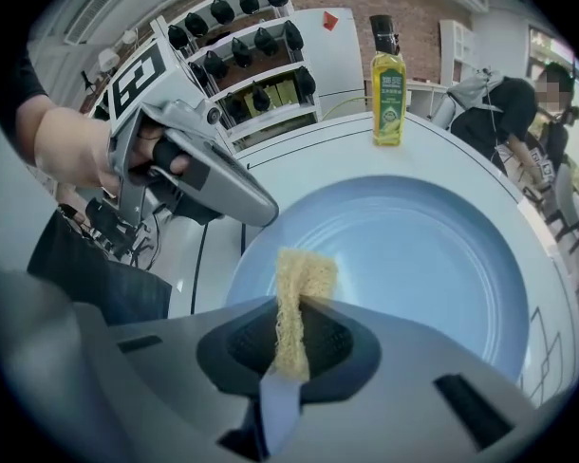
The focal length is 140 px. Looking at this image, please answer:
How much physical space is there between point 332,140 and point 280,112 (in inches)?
55.12

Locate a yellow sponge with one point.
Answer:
(301,274)

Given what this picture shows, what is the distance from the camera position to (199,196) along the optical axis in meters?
0.09

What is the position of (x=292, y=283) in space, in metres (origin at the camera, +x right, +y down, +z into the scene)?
(0.002, 0.036, 0.097)

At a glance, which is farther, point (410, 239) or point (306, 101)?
point (306, 101)

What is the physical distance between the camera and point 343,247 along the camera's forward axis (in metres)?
0.13

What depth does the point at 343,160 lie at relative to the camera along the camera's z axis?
0.690 feet

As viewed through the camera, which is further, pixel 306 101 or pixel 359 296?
pixel 306 101

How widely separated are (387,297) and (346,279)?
0.04 meters

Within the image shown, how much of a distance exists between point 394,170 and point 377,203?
0.09 m

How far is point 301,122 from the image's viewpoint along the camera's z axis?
1473 mm

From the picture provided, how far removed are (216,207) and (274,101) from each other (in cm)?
171.9

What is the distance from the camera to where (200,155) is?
81 millimetres

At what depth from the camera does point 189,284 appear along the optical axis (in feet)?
0.55

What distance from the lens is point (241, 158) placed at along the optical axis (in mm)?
329

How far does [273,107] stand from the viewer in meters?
1.22

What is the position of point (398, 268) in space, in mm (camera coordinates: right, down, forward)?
(94, 33, 105)

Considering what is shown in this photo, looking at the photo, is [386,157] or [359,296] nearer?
[359,296]
